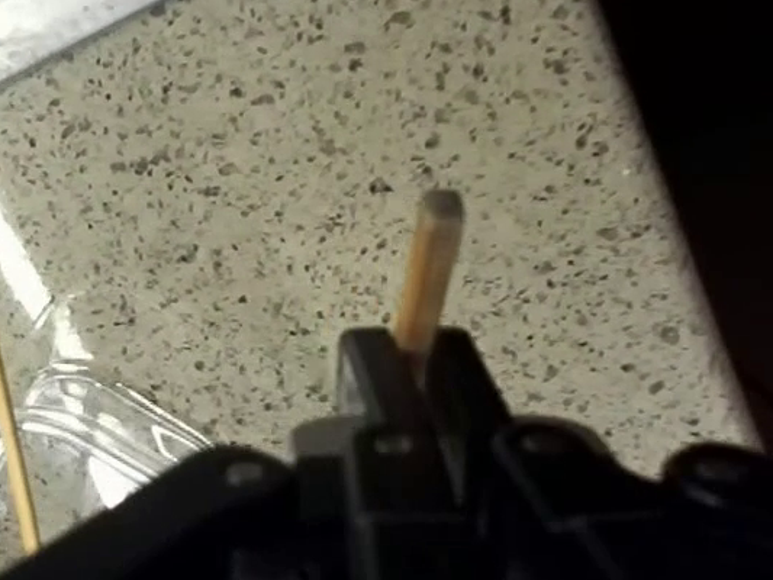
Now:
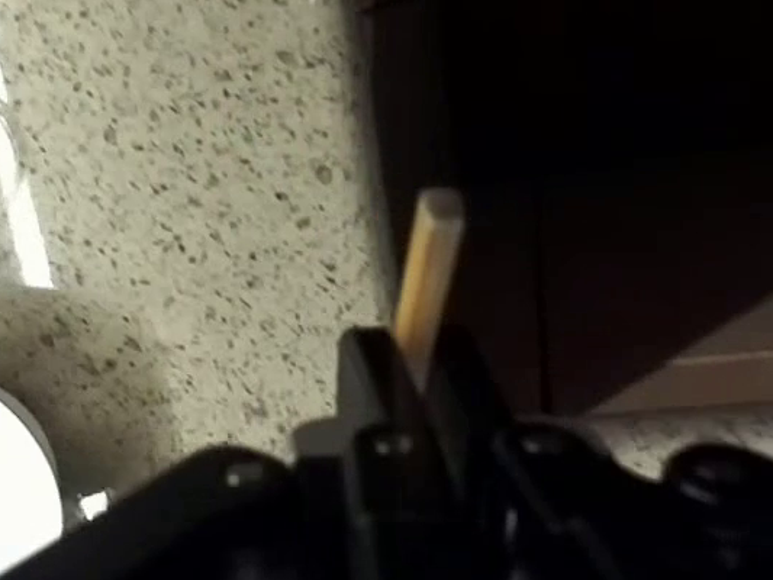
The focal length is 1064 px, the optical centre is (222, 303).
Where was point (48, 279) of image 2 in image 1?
hidden
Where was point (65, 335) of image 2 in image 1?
hidden
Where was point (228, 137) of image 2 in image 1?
[560, 325]
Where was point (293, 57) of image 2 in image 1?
[616, 231]
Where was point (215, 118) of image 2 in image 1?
[542, 310]
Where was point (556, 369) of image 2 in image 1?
out of view
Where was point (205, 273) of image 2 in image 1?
hidden
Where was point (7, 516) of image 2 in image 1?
out of view
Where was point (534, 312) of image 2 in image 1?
hidden
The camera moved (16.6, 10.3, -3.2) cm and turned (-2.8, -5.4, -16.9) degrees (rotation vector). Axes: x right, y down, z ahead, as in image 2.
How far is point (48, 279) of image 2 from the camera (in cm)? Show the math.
Same point in image 1: hidden, so can't triangulate
Estimated depth ≈ 48.6 cm
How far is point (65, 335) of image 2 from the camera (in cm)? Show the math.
Same point in image 1: hidden, so can't triangulate
Estimated depth ≈ 49.3 cm
